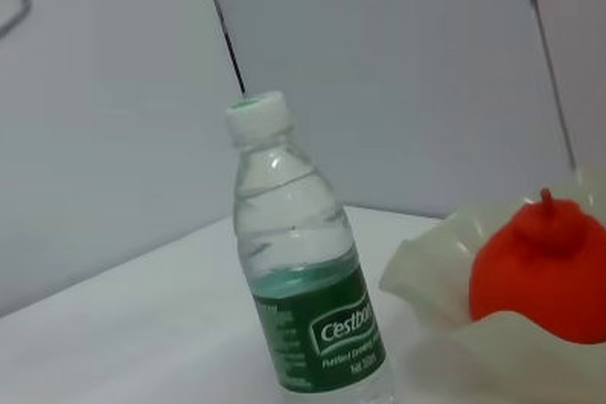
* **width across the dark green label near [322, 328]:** 5.4 centimetres
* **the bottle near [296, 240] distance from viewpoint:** 44.9 centimetres
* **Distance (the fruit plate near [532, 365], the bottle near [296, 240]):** 12.4 centimetres
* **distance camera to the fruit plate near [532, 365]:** 43.7 centimetres
